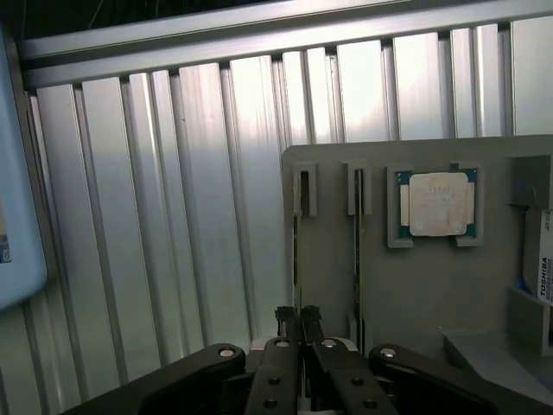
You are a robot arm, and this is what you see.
Measured in 3D, the distance from pixel (222, 335) to pixel (376, 399) is 22 centimetres.
The camera is separated from pixel (376, 399) by 8 centimetres.
The z-distance from the camera to pixel (137, 103) is 26 centimetres.
